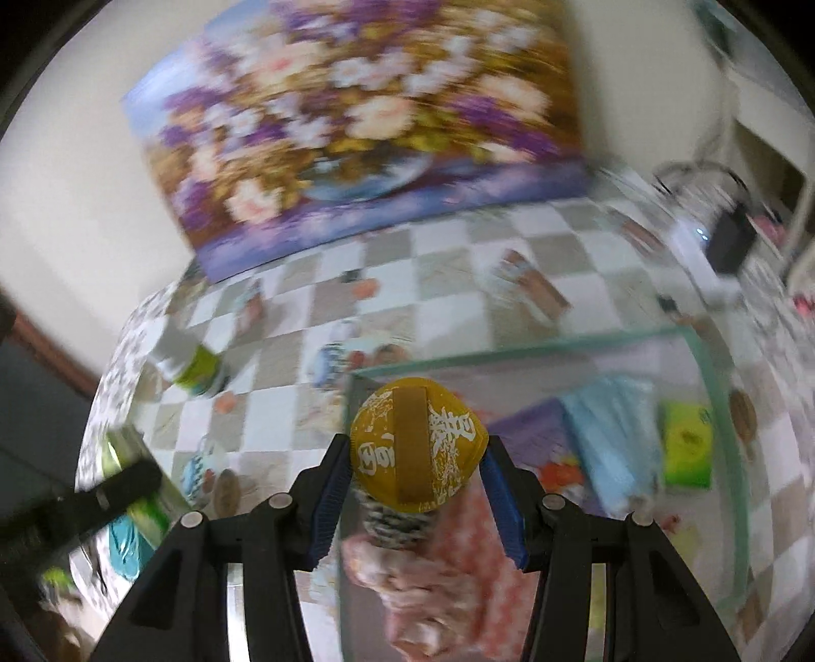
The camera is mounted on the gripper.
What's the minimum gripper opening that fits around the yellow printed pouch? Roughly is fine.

5 centimeters.

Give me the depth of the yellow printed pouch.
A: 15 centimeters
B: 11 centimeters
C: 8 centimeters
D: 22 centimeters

B

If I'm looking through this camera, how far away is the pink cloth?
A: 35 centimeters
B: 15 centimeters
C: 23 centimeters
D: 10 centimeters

B

